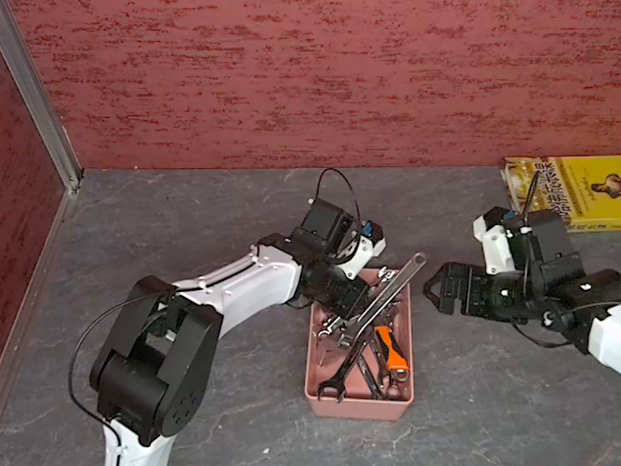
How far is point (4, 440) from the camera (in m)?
0.885
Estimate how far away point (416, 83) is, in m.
1.094
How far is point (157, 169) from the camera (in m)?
1.262
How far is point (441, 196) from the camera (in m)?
1.208
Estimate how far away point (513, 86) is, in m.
1.108
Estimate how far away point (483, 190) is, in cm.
121.3
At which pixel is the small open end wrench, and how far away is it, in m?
(260, 384), 0.946 m
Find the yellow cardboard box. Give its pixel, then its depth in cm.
(599, 196), 115.8 cm
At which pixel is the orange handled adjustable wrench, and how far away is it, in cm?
(396, 358), 89.3 cm
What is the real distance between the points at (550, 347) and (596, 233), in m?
0.517
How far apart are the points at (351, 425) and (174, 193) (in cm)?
59.0
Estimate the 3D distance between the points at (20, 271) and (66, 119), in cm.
30.8
